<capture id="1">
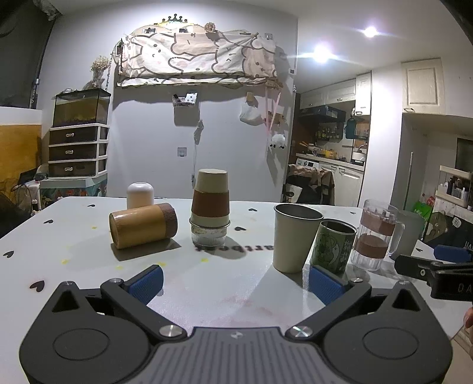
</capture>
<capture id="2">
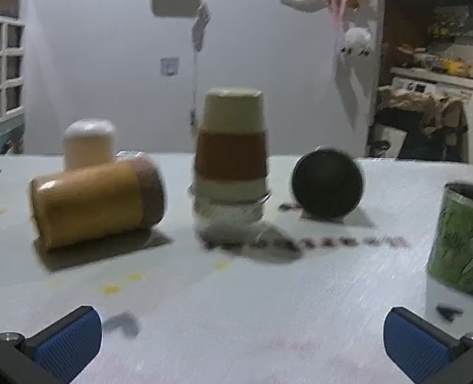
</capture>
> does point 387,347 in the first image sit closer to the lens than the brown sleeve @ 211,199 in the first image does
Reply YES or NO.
YES
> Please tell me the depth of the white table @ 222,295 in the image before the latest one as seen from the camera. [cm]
28.6 centimeters.
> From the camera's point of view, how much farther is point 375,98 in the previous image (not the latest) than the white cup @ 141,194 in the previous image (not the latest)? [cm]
Approximately 119.9 centimeters.
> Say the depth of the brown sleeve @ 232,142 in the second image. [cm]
39.7 centimeters, roughly.
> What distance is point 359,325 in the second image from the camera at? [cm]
Estimated at 29.2 centimeters.
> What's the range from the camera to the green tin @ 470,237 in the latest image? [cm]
About 32.0 centimeters.
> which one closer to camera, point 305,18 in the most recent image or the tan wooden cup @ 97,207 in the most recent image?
Closer: the tan wooden cup @ 97,207 in the most recent image
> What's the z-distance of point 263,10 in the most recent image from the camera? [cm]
The depth is 121.8 centimeters.
